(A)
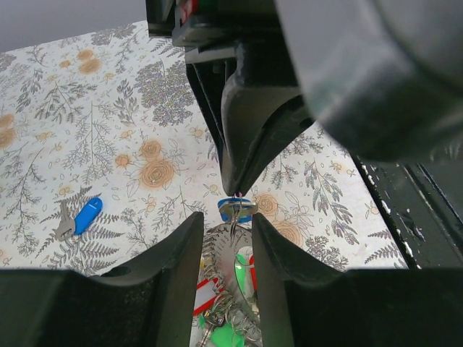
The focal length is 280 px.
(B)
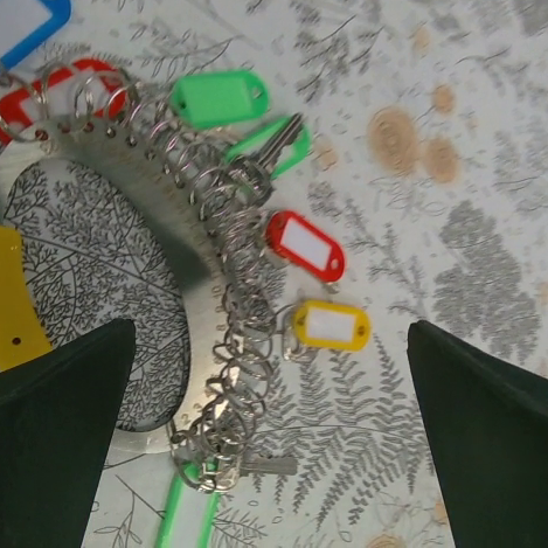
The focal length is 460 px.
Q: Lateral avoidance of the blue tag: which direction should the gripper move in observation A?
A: right
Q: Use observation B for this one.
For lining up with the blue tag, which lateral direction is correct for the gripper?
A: left
